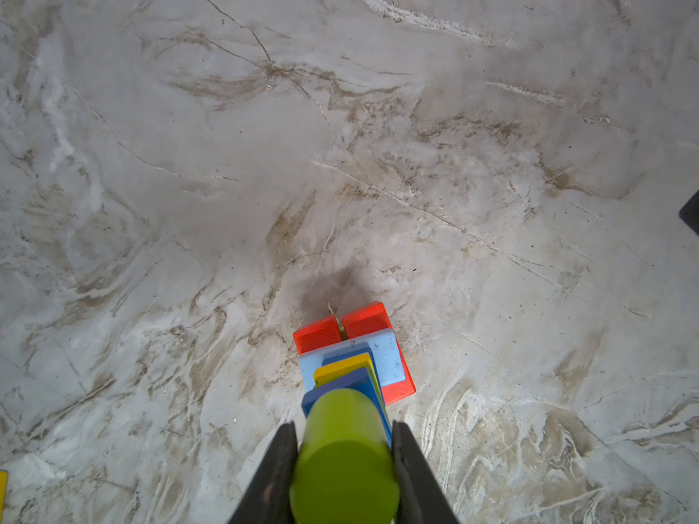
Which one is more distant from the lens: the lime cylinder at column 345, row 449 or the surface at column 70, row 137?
the surface at column 70, row 137

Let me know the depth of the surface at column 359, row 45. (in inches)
10.1 in

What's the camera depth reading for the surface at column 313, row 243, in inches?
9.6 in

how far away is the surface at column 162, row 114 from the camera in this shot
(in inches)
9.8 in

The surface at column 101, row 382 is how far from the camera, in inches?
9.1 in

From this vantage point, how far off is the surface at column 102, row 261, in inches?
9.4 in

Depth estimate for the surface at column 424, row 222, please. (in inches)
9.7 in

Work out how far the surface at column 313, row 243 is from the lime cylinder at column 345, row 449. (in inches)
7.0 in

